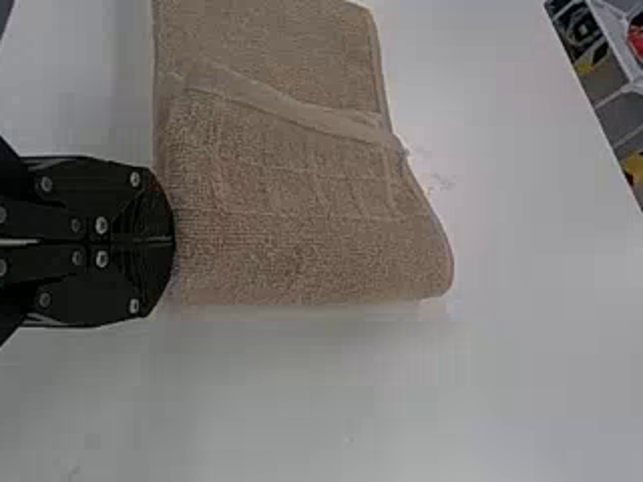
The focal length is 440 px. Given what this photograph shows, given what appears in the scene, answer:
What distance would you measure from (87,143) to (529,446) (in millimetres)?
324

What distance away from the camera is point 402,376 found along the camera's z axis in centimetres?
26.1

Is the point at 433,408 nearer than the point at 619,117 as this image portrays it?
Yes

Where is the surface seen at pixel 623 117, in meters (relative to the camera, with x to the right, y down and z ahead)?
(1.412, -0.578, 2.010)

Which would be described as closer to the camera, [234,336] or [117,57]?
[234,336]

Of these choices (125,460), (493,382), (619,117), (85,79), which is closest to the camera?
(125,460)

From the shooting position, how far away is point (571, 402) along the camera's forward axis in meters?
0.312

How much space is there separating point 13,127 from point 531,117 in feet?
1.539

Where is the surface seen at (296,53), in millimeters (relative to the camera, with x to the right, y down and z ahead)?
(-19, -139, 321)

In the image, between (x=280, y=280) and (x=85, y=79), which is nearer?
(x=280, y=280)

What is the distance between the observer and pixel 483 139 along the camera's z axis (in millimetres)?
415

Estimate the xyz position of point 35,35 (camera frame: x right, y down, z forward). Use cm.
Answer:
(-16.7, -12.0, 25.2)

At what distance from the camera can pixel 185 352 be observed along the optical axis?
0.214m

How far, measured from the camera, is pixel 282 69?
0.310m

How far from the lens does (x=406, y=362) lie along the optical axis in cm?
26.7

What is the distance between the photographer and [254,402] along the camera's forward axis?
8.56 inches

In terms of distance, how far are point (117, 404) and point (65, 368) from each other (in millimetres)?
27

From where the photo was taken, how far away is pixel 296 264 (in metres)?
0.227

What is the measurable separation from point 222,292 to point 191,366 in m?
0.039

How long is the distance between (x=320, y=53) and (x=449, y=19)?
9.78 inches

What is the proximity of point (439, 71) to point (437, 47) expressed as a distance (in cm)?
4.0

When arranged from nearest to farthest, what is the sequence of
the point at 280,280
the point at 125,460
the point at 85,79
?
the point at 125,460
the point at 280,280
the point at 85,79

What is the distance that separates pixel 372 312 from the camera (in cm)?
27.2
